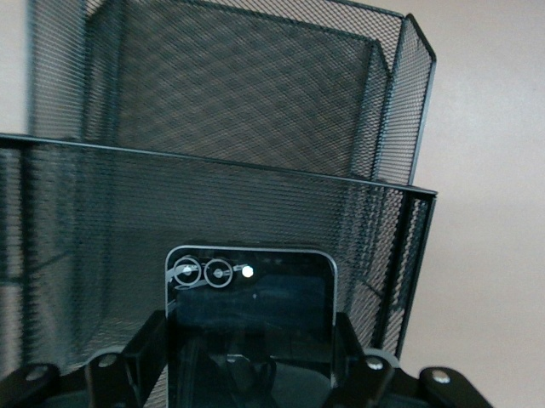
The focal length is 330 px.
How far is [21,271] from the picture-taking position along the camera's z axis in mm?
198

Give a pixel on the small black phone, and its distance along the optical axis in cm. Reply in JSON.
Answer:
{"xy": [249, 327], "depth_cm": 13.6}

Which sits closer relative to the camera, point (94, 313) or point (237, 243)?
point (237, 243)

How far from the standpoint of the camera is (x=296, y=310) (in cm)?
13.6

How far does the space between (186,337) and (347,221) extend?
241 mm

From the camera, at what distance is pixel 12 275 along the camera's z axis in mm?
193

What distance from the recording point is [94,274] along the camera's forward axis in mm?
304

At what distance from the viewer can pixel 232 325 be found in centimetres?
13.6

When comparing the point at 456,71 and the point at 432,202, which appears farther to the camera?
the point at 456,71

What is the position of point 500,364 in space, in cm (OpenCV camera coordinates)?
(29.0, 20.5, 41.9)

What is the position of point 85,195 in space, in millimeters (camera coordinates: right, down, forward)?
(-157, -8, 271)

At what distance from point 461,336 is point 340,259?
202 millimetres

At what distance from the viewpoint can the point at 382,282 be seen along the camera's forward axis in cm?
24.3

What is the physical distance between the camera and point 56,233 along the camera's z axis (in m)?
0.230

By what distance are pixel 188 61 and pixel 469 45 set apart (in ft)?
0.945

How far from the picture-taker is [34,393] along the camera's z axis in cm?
9.5

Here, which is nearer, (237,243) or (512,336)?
(237,243)

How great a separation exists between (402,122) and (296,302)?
17.4 centimetres
